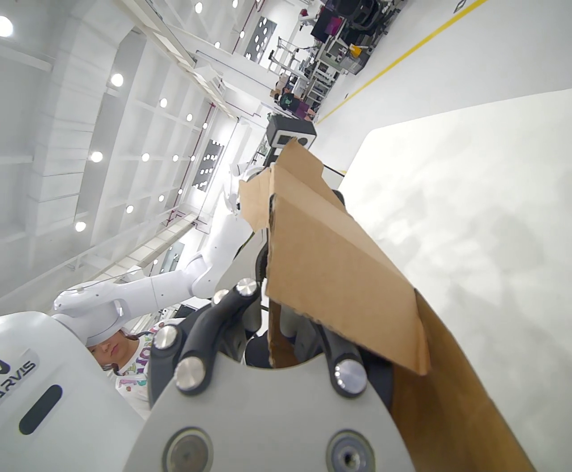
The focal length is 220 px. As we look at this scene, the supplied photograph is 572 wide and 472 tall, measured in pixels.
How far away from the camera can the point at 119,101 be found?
4124mm

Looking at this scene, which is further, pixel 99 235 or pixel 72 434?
pixel 99 235

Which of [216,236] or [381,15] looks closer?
[216,236]

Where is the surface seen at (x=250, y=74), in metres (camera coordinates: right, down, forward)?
(-0.672, -3.780, 5.149)

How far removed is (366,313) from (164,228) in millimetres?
7896

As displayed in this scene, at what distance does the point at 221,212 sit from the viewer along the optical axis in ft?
1.59

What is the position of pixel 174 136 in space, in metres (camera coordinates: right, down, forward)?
(-3.058, -2.665, 6.190)

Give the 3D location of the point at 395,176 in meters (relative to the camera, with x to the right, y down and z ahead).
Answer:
(0.231, -0.099, 0.406)

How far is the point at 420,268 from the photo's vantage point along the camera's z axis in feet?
0.91

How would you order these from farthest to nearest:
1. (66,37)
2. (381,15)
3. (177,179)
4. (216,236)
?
1. (177,179)
2. (66,37)
3. (381,15)
4. (216,236)

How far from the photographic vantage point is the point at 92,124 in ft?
12.72

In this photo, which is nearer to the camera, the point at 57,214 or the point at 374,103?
the point at 374,103

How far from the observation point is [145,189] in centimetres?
611.0

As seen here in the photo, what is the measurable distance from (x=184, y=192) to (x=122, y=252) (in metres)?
2.58

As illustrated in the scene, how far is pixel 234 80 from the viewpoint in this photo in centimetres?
527.7

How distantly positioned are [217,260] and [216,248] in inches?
1.27

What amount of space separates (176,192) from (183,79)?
11.232ft

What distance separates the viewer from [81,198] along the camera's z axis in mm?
4416

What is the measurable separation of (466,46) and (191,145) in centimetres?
739.5

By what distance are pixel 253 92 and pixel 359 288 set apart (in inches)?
248.08

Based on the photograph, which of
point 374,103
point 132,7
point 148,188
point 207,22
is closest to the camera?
point 374,103

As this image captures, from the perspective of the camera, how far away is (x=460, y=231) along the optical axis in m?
0.24

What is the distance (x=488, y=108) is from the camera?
0.839 feet
